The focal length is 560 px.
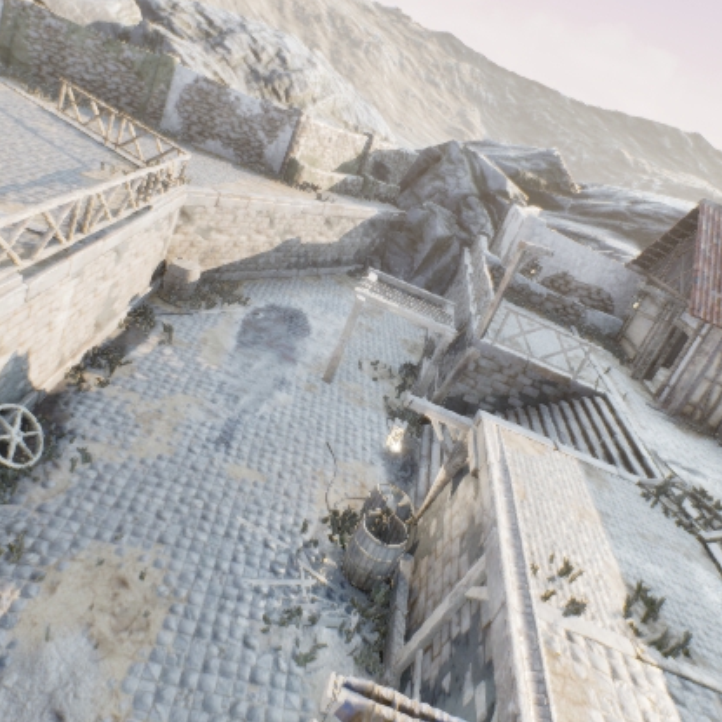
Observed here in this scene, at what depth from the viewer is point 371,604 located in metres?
10.5

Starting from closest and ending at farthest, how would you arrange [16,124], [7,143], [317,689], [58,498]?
[317,689], [58,498], [7,143], [16,124]

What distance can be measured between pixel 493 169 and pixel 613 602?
88.8 feet

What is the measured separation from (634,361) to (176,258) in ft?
52.3

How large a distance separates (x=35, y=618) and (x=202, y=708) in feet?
8.58

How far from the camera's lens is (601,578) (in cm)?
822

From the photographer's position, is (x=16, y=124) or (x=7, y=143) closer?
(x=7, y=143)

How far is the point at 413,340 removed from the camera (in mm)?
23149

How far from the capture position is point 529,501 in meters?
9.28

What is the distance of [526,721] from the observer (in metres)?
5.69

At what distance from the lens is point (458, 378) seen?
53.0 ft

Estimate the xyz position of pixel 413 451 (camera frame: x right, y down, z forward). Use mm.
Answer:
(1486, 2385, 15703)

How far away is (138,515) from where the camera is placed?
10538 millimetres

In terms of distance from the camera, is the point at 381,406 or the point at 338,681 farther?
the point at 381,406

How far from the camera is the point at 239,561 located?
10.5m

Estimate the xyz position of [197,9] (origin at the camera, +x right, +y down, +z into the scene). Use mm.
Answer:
(-9828, -21247, 31840)

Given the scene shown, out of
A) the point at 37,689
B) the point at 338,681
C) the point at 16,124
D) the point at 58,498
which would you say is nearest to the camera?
the point at 338,681

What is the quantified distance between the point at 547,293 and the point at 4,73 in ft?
77.0

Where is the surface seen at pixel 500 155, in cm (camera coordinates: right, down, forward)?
(900, -1332, 3399)

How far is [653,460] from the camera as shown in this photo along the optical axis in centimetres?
1254

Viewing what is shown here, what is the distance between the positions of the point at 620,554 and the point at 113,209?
1309 cm

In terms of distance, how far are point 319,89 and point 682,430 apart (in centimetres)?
2879

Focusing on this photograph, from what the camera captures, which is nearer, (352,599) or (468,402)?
(352,599)
